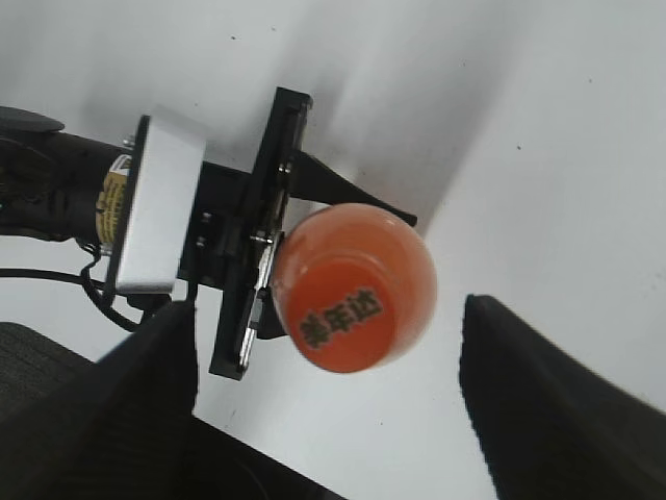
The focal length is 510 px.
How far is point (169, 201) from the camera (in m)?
0.197
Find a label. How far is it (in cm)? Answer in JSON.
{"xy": [109, 200], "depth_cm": 26.2}
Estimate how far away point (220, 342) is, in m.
0.278
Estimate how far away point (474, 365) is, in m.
0.111
